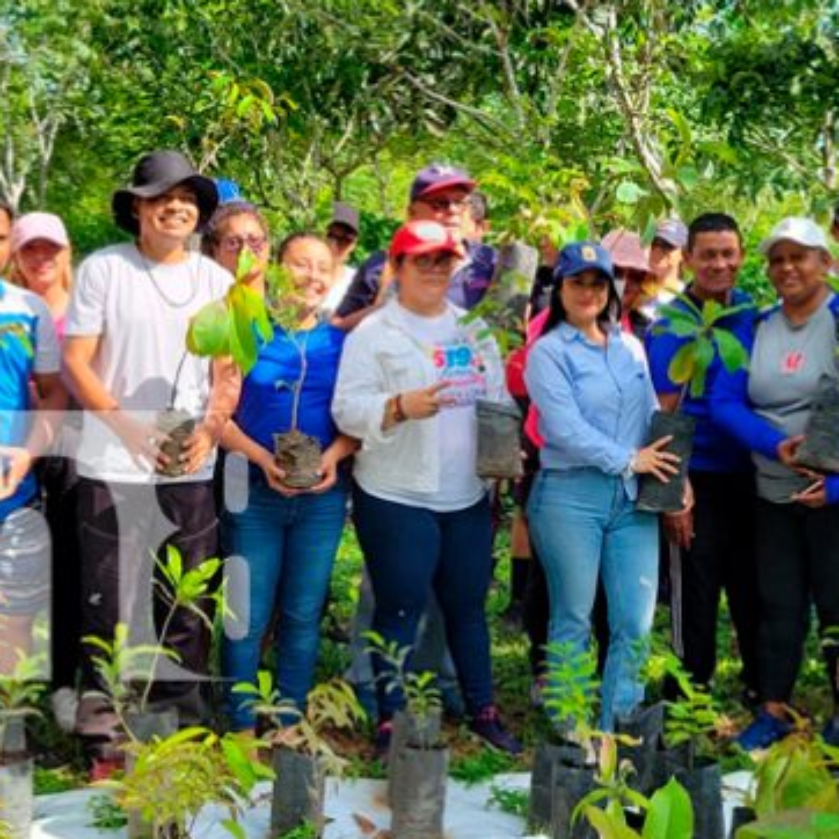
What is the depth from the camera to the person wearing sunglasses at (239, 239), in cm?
421.5
